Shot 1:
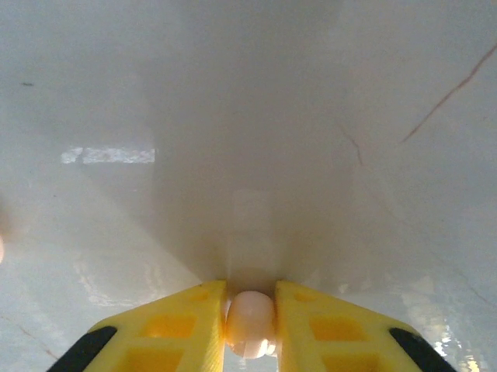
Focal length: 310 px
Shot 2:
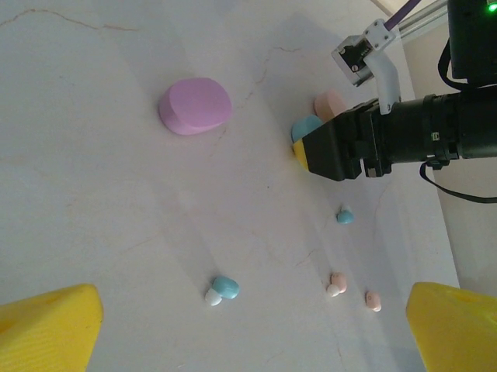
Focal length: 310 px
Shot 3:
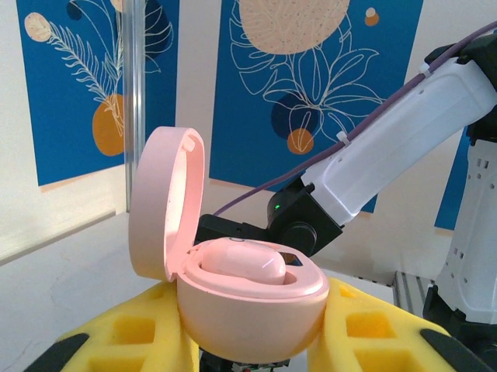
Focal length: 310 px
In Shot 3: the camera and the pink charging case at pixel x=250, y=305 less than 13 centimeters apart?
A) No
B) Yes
B) Yes

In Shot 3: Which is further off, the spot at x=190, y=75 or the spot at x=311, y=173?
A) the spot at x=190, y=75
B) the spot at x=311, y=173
A) the spot at x=190, y=75

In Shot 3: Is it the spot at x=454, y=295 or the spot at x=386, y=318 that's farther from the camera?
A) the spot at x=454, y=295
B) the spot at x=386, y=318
A) the spot at x=454, y=295

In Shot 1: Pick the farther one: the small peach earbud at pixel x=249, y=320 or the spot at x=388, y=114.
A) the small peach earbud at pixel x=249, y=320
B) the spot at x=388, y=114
A) the small peach earbud at pixel x=249, y=320

